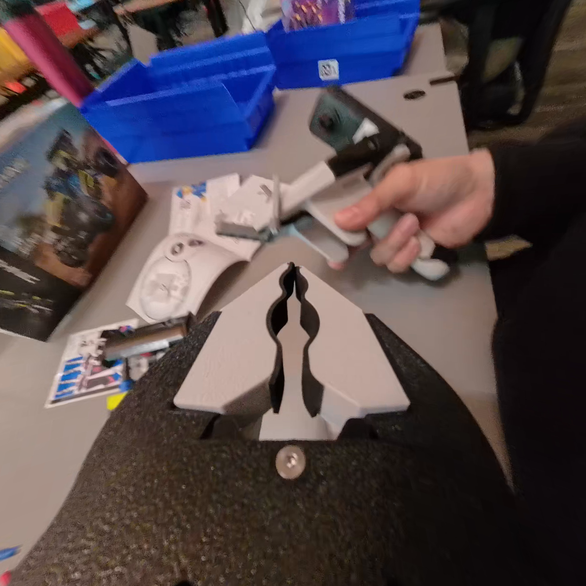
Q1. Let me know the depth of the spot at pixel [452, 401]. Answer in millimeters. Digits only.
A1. 66

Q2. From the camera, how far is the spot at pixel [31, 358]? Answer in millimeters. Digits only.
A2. 282

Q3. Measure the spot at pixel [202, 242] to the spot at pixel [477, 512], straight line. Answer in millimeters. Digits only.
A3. 313

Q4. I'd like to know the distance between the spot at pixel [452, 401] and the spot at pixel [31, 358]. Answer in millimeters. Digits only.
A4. 408

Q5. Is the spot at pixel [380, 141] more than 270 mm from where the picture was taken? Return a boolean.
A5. False

